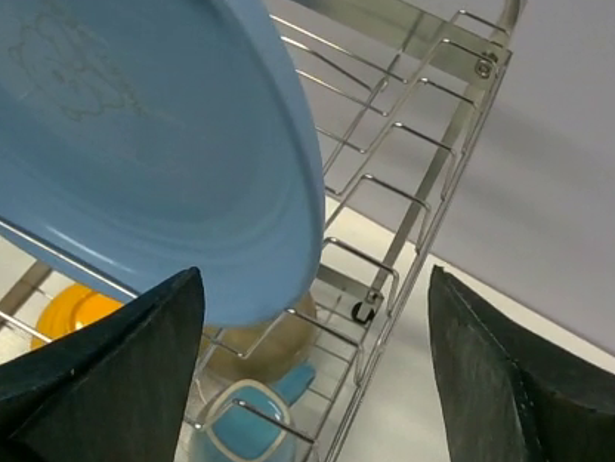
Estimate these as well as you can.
**Question:** Does the straight-line distance between the gripper's fingertips and the blue plate at <67, 52> exceed 19 cm?
**Answer:** Nope

**Question:** Determine if the mug at <241, 455> sits right or left of the blue plate at <67, 52> in the picture.
**Answer:** Right

**Question:** Take the blue plate at <67, 52> as the reference point: in the frame, is the mug at <241, 455> up or down from it?
**Answer:** Down

**Question:** to bring the blue plate at <67, 52> to the mug at <241, 455>, closer to camera or farther from camera?
**Answer:** Farther

